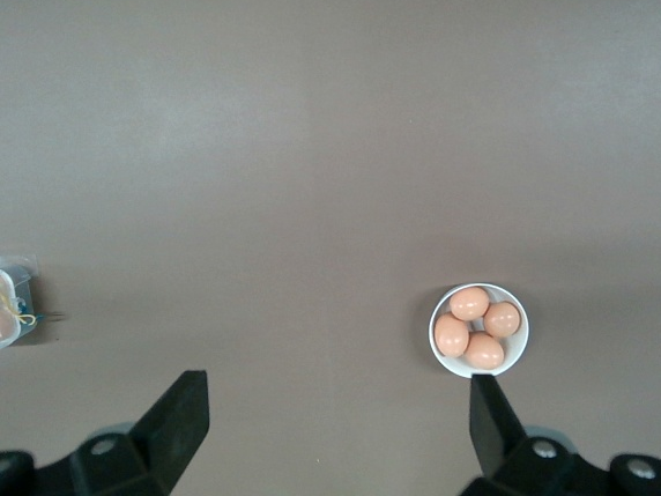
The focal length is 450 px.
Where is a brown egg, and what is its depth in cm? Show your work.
Pixel: (483, 354)
Edges: (468, 346), (503, 358)
Span in pixels = sqrt((503 - 468)^2 + (358 - 346)^2) = 37 px
Physical span: about 4.2 cm
Depth = focal length * physical span / span in pixels = 450 * 4.2 / 37 = 51.1 cm
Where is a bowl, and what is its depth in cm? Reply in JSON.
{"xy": [514, 342], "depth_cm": 54.4}
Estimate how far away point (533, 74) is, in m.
0.535
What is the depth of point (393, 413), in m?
0.594
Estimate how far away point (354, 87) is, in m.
0.542
